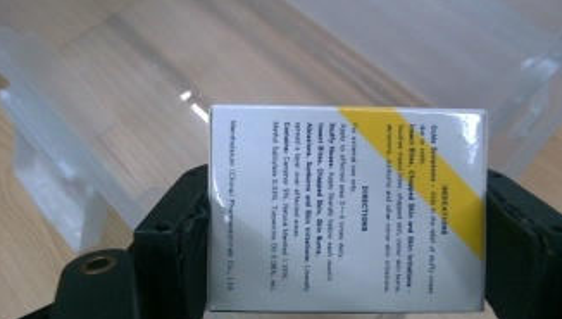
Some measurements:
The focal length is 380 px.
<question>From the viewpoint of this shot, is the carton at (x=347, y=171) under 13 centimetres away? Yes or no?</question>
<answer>Yes.</answer>
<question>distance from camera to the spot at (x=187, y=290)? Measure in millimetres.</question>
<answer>70 millimetres.</answer>
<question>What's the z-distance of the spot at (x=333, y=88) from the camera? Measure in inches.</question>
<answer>11.2 inches.</answer>
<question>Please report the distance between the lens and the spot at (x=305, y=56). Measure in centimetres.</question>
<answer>29.9 centimetres.</answer>
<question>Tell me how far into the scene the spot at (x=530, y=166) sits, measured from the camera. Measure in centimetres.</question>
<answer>25.0 centimetres.</answer>
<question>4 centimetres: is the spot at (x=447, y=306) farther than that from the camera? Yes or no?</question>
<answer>Yes.</answer>
